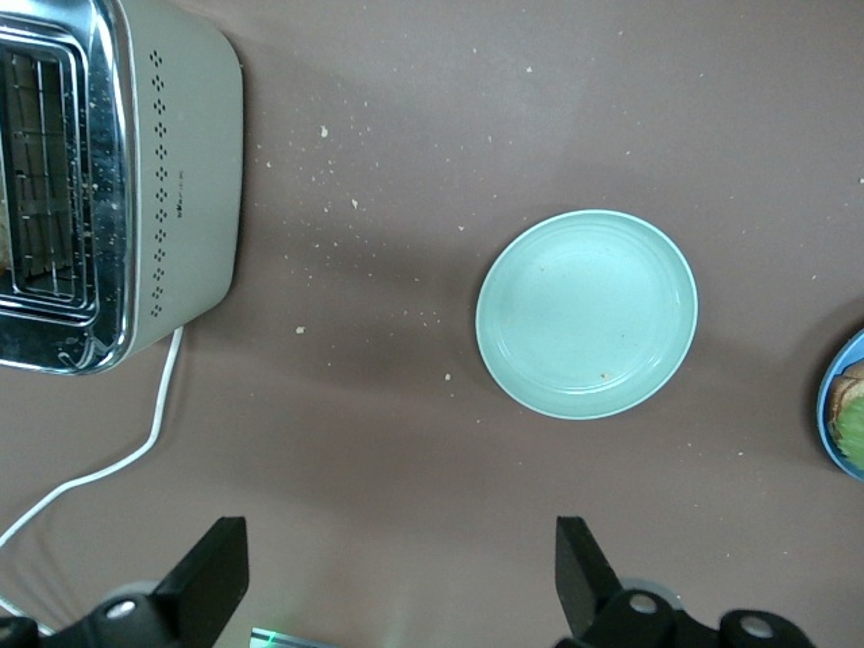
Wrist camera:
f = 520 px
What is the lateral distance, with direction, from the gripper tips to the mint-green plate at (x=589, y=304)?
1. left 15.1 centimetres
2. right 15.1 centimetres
2
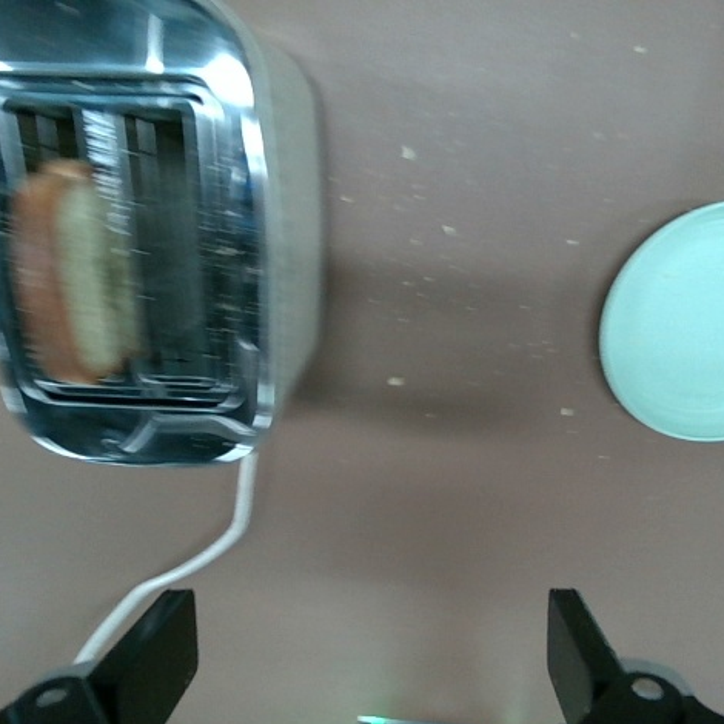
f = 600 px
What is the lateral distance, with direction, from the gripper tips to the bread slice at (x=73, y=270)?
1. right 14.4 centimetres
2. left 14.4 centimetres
2
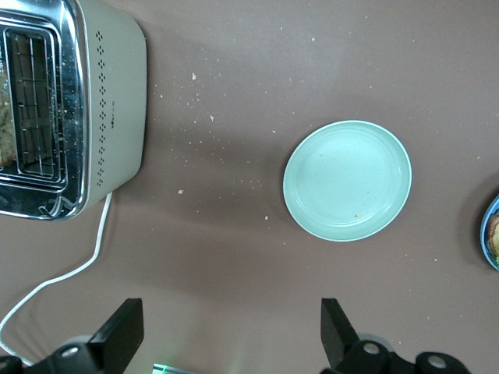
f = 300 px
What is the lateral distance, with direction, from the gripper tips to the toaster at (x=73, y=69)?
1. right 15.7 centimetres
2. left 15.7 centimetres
2
